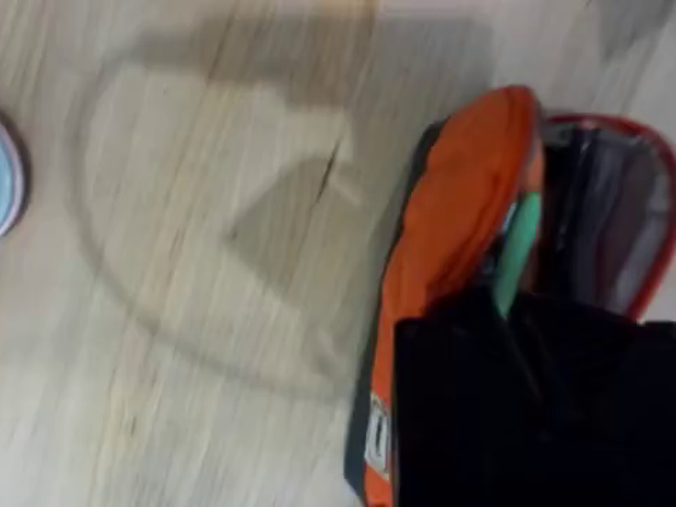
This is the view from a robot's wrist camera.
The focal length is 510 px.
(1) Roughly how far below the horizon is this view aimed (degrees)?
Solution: 78 deg
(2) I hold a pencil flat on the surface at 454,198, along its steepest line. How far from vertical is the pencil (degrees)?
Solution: 13 deg
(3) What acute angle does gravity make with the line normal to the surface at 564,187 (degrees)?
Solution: 34 deg
